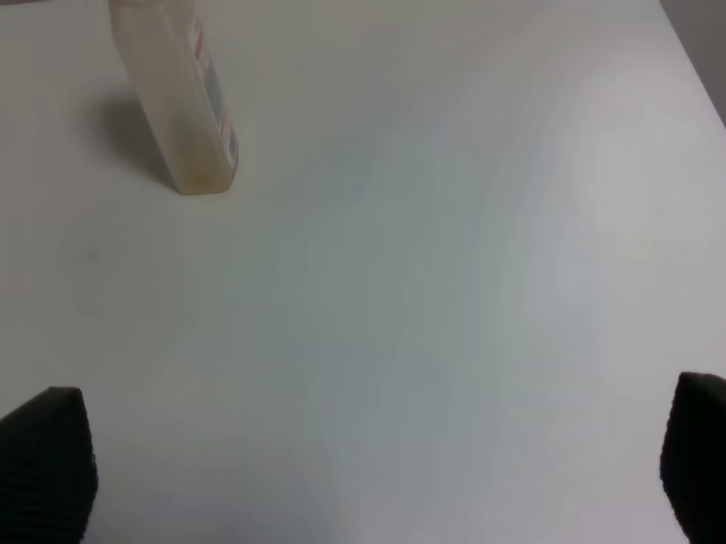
The range from the camera to the spot at pixel (429, 305) is 44.8 cm.
In this image, the depth of the spot at pixel (604, 340) is roughly 42.6 cm.
The estimated depth of the spot at pixel (62, 175) from the camera is 53.9 cm.
